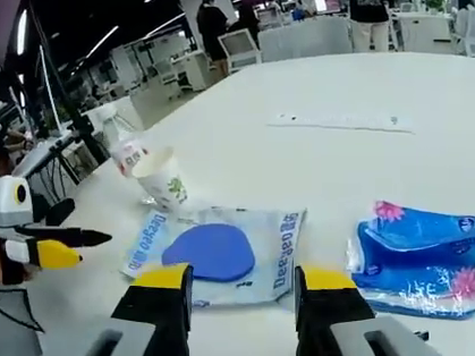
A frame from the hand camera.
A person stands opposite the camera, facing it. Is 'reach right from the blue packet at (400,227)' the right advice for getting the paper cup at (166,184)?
Yes.
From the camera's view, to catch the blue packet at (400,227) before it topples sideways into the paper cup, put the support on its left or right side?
Left.
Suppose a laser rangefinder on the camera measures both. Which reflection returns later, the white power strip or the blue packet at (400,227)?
The white power strip.
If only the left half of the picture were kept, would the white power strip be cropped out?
Yes.
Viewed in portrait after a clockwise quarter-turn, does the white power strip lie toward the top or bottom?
Bottom.
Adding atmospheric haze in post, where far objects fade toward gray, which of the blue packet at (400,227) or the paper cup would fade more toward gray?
The paper cup.
